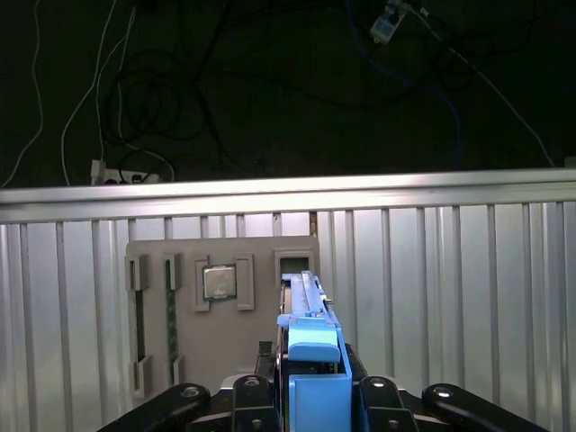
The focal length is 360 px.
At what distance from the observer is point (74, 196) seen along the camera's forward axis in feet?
1.271

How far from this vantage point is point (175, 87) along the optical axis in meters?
1.215

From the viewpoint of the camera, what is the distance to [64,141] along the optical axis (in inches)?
47.96

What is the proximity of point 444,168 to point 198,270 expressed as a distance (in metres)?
1.098

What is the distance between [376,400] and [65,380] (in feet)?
1.370

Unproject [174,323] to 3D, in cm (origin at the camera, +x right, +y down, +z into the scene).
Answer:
(-12.1, 10.9, 37.8)

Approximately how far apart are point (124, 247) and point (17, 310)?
13.8cm

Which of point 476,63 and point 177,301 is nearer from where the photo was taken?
point 177,301

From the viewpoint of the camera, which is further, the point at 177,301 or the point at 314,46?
the point at 314,46

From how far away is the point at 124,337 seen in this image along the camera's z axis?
0.391m

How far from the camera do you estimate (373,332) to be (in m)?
0.396

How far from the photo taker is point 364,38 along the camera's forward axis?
3.998ft

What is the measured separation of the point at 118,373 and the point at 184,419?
358mm

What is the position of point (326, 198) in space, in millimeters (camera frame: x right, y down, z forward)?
(42, -25, 393)

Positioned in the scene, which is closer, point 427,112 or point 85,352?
point 85,352

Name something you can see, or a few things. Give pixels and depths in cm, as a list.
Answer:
- disk (312,336): 12.5 cm
- tray (181,361): 37.4 cm

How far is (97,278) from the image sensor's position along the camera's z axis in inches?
15.36

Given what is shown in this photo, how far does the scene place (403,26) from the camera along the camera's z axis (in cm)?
121.6
